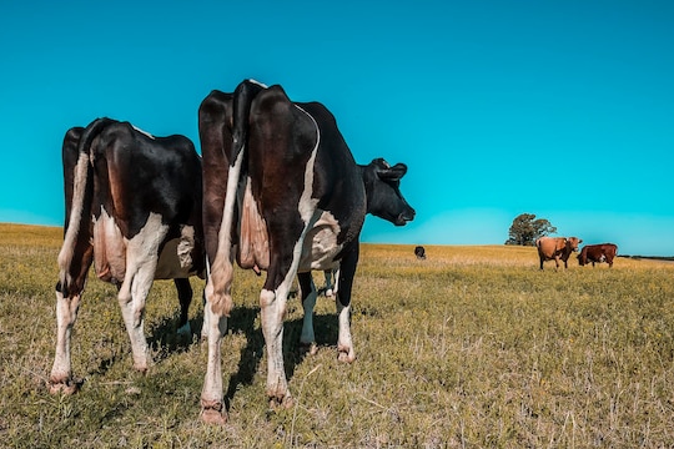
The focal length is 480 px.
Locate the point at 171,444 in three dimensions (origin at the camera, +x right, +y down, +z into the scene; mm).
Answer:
(-1270, 1690, 3657)

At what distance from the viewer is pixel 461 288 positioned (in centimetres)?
1508

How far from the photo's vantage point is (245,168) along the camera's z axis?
4.79 metres

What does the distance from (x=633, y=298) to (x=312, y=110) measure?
1188 cm

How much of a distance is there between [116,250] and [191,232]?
1007 millimetres

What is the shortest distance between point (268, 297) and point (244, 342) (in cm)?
265

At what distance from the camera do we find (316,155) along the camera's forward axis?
16.2 ft

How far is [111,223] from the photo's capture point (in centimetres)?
552

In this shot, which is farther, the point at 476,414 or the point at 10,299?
the point at 10,299

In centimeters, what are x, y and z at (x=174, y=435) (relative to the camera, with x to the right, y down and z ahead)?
(-131, 170, 383)

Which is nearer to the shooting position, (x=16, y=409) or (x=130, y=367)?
(x=16, y=409)

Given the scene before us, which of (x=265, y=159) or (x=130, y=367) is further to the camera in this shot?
(x=130, y=367)

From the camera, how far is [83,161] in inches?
200

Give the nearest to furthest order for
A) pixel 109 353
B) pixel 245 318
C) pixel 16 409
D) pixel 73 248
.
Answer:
1. pixel 16 409
2. pixel 73 248
3. pixel 109 353
4. pixel 245 318

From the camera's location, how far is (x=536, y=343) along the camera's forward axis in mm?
7614

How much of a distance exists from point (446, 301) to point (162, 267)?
7.51 meters

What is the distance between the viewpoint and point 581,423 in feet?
14.7

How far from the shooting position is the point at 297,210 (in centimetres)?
476

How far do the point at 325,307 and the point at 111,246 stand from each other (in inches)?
253

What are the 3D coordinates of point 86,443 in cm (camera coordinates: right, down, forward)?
(-193, 169, 366)

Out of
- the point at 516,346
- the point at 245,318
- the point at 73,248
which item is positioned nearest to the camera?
the point at 73,248

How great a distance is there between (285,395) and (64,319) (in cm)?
241

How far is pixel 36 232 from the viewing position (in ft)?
161
